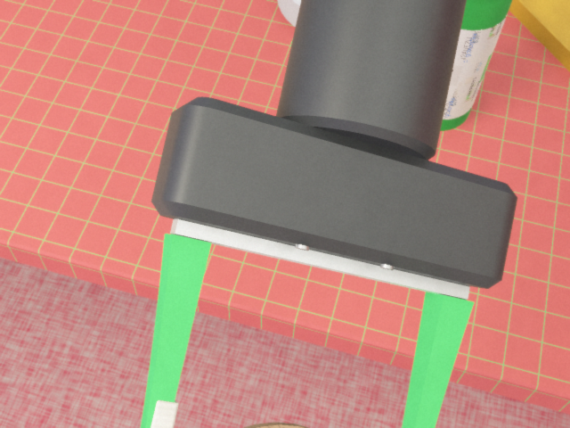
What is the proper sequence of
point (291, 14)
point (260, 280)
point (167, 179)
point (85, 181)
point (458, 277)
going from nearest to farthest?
point (167, 179), point (458, 277), point (260, 280), point (85, 181), point (291, 14)

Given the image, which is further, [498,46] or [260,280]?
[498,46]

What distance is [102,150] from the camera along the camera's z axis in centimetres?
60.1

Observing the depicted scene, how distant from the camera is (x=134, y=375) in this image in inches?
53.17

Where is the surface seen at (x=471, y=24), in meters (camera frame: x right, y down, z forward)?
(0.127, -0.129, 0.524)

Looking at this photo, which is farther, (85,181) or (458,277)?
(85,181)

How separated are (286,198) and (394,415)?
3.744 feet

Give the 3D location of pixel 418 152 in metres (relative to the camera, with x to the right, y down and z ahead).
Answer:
(0.048, -0.022, 0.276)

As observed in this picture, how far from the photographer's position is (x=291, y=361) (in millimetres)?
1375

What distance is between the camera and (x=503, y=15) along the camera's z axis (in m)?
0.529

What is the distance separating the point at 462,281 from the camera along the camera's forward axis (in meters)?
0.291

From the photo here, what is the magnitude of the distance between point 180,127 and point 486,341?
0.342m

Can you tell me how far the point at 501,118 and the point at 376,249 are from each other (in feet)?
1.307

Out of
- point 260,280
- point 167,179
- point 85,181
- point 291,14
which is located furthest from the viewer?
point 291,14

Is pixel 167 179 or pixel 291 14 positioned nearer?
pixel 167 179

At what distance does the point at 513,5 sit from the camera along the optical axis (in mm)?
692

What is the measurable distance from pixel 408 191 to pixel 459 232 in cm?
2.6

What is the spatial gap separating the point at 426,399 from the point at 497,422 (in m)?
1.119

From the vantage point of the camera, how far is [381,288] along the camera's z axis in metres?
0.546

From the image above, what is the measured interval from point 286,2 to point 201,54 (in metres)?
0.086

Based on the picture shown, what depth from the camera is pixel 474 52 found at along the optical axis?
547 mm

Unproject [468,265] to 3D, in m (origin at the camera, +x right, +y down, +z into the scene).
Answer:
(0.068, 0.019, 0.287)

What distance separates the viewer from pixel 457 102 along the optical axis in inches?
23.42
